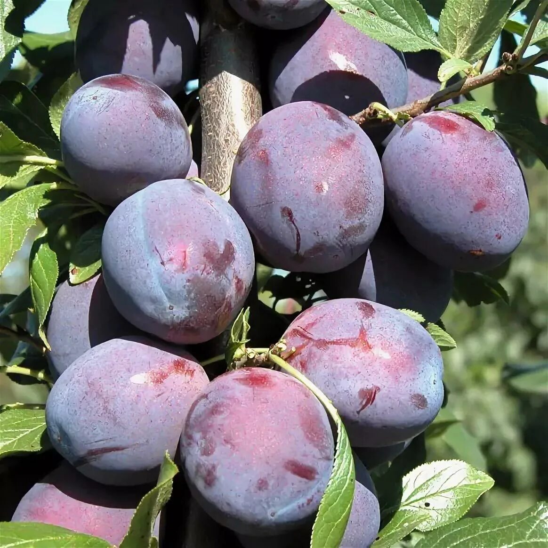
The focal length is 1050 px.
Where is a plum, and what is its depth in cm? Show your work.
Position in the image: (257, 451)
Endpoints: (243, 368), (274, 533)
Apparent span = √((274 − 243)² + (533 − 368)²) = 168 px
Real span ≈ 5.0 cm
Depth = focal length × real span ÷ apparent span = 1050 × 5.0 ÷ 168 = 31.2 cm
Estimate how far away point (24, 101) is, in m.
0.410
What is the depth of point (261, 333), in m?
0.383
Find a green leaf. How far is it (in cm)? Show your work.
Position in the image: (43, 280)
Endpoints: (45, 231), (48, 348)
Apparent span = √((48 − 45)² + (348 − 231)²) = 117 px
Real span ≈ 4.0 cm
Depth = focal length × real span ÷ apparent span = 1050 × 4.0 ÷ 117 = 35.9 cm
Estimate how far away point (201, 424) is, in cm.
31.9
